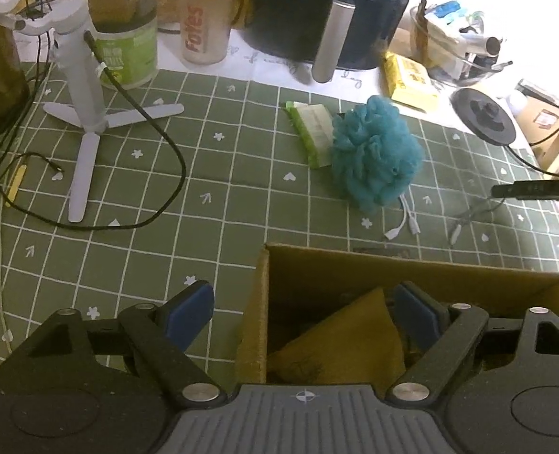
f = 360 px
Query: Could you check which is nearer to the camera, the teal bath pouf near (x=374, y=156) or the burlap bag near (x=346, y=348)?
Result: the burlap bag
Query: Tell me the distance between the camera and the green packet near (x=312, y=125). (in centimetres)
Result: 45.1 centimetres
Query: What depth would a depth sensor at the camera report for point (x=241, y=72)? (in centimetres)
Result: 50.9 centimetres
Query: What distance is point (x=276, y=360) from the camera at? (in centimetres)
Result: 23.2 centimetres
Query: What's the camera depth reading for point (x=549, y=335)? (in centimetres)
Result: 7.3 centimetres
